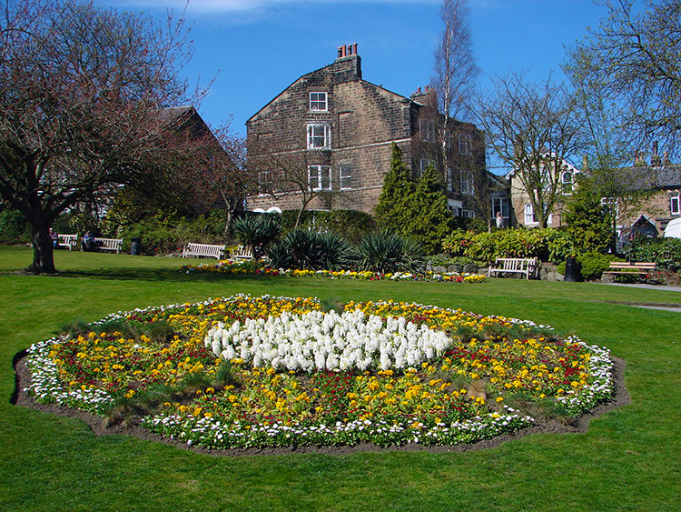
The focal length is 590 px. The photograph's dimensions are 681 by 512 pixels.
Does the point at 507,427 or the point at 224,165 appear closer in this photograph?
the point at 507,427

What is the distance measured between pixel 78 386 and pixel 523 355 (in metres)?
6.01

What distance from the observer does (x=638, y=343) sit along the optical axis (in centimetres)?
970

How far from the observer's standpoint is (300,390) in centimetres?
707

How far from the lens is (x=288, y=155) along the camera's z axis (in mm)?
35000

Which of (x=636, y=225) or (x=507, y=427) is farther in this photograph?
(x=636, y=225)

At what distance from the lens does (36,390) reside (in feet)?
22.7

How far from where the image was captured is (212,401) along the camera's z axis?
6.63m

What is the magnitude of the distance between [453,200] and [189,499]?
127 feet

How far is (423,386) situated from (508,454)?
1660 millimetres

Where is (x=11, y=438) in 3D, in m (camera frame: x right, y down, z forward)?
(-3.15, 1.75, 5.66)

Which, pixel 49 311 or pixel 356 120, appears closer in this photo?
pixel 49 311

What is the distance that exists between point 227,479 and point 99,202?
13.8 metres

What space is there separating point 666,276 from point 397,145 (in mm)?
18249

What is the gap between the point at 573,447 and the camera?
571cm

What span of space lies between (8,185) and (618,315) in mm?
14950

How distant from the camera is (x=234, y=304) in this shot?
460 inches

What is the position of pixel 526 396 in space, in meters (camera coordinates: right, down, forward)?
(2.10, 1.58, 6.69)

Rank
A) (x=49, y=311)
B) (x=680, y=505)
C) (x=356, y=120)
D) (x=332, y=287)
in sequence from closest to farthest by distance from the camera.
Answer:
(x=680, y=505)
(x=49, y=311)
(x=332, y=287)
(x=356, y=120)

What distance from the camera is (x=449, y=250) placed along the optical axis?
26938mm

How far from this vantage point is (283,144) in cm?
3750

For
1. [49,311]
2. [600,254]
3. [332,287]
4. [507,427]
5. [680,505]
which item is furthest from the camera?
[600,254]

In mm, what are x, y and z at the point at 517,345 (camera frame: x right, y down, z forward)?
(2679, 1350, 8977)
